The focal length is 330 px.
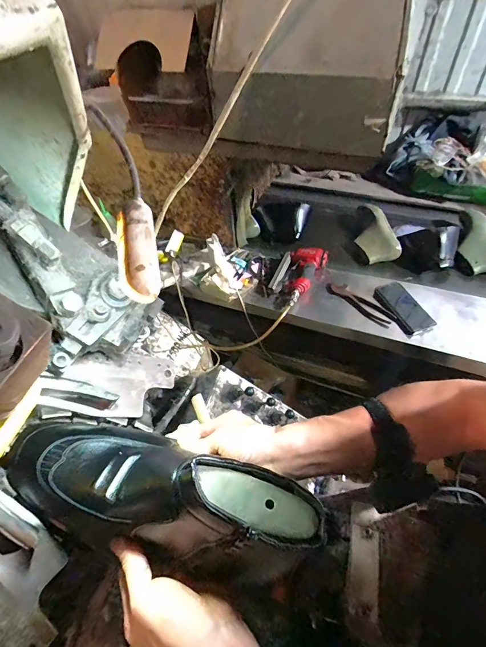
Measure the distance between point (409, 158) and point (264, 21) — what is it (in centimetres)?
80.3

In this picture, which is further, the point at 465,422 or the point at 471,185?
the point at 471,185

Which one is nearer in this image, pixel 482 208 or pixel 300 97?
pixel 300 97

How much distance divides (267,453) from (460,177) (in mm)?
1219

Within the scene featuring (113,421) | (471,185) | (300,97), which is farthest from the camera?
(471,185)

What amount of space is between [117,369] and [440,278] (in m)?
1.001

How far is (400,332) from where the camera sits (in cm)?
87.8

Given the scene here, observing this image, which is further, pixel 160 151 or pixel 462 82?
pixel 462 82

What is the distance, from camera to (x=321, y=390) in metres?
1.564

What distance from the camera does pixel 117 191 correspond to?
115.0 cm

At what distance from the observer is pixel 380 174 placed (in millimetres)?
1326

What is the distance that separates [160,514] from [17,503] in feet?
0.546

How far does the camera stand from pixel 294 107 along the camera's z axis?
0.766 metres

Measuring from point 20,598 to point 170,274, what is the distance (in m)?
0.855

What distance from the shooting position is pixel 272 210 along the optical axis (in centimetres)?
128.5

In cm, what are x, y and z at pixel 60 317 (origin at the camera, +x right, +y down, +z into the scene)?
(-20.1, -0.7, 36.3)

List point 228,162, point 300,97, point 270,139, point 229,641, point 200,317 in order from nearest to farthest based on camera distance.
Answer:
1. point 229,641
2. point 300,97
3. point 270,139
4. point 228,162
5. point 200,317

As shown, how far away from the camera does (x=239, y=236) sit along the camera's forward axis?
114.6cm

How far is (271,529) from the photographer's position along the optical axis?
271mm

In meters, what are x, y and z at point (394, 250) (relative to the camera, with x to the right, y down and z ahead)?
(0.491, -0.237, 1.069)

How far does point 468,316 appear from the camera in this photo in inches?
34.54

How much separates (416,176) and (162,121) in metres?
0.940

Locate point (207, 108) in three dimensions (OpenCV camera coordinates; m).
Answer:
(-0.090, -0.555, 0.850)
